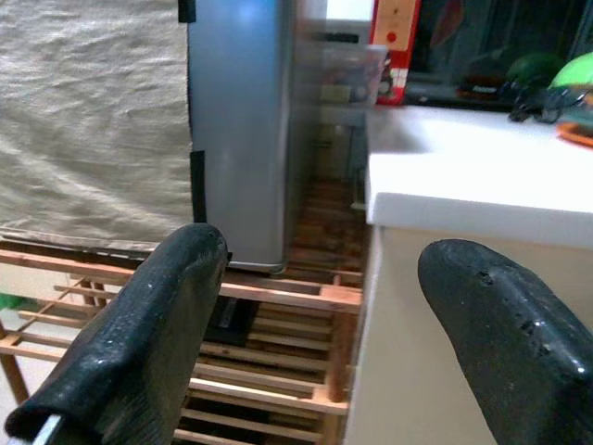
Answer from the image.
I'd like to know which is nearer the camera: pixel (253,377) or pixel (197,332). pixel (197,332)
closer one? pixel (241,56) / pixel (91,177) pixel (241,56)
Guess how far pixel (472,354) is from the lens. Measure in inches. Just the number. 3
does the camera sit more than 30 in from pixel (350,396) No
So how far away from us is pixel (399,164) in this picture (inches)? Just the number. 17
